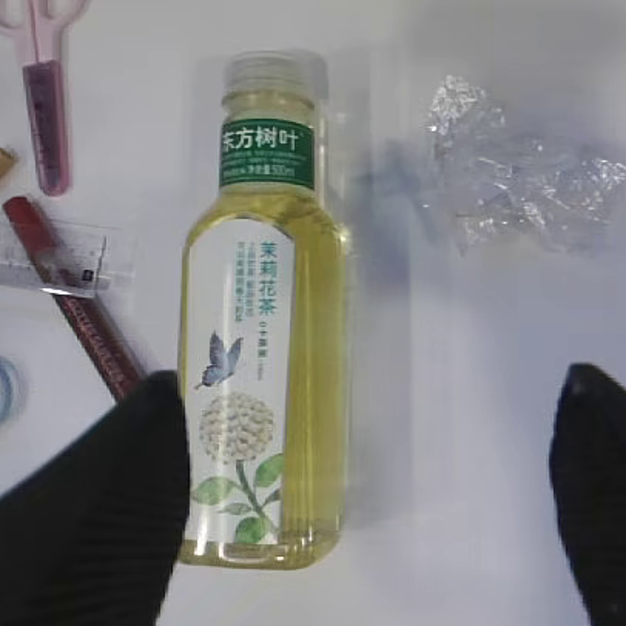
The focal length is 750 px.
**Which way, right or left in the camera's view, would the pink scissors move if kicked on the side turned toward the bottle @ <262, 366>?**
Left

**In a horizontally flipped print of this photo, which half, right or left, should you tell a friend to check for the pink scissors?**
Right

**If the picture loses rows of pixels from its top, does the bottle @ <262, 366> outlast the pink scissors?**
Yes

